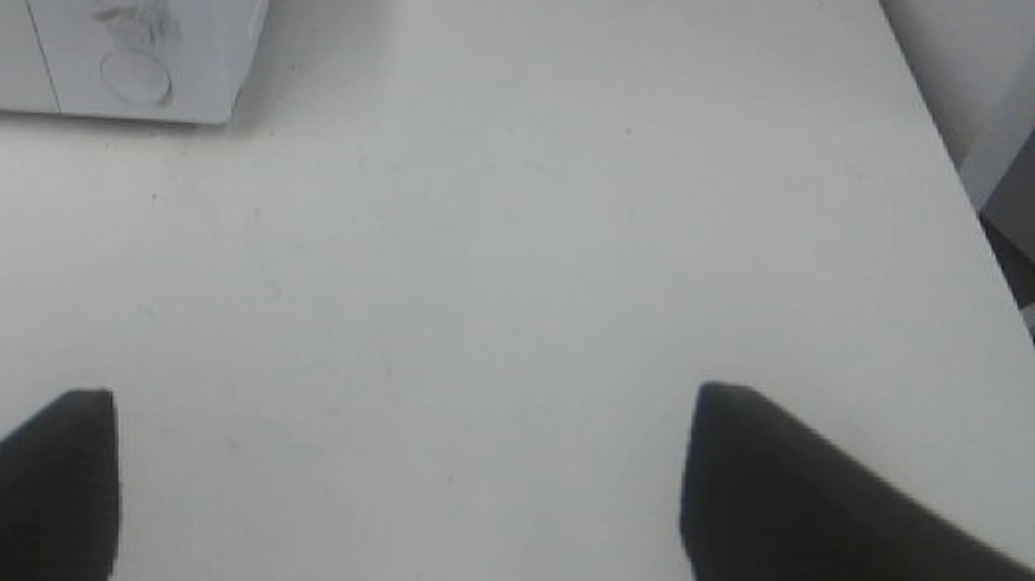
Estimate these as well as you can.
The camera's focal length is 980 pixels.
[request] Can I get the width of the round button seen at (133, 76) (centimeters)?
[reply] 3.5
